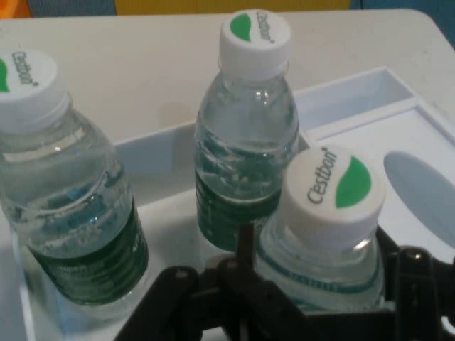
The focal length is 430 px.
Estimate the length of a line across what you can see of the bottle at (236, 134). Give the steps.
Real size ≈ 5.5 cm
Endpoints: (195, 134), (298, 134)
Size in pixels = 298 - 195 = 103 px
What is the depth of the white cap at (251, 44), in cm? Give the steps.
Real size ≈ 2.9 cm
Endpoints: (219, 41), (287, 48)
Size in pixels = √((287 - 219)² + (48 - 41)²) = 68 px
Distance = focal length · real size / size in pixels = 430 · 2.9 / 68 = 18.3 cm
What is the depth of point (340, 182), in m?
0.142
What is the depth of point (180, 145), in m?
0.312
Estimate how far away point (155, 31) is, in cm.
50.6
